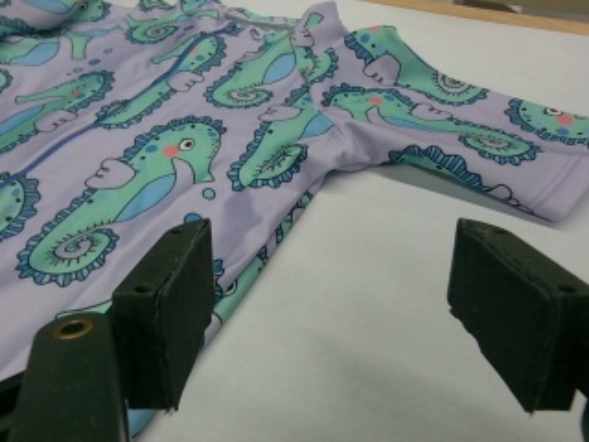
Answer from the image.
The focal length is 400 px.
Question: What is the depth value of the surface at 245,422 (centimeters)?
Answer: 12cm.

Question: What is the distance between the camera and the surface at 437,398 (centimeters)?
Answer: 12cm.

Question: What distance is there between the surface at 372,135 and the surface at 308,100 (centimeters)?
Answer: 7cm.

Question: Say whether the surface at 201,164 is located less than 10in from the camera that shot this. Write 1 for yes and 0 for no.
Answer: 1

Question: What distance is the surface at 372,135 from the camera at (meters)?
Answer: 0.19m.

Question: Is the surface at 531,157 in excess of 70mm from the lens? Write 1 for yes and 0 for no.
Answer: 1

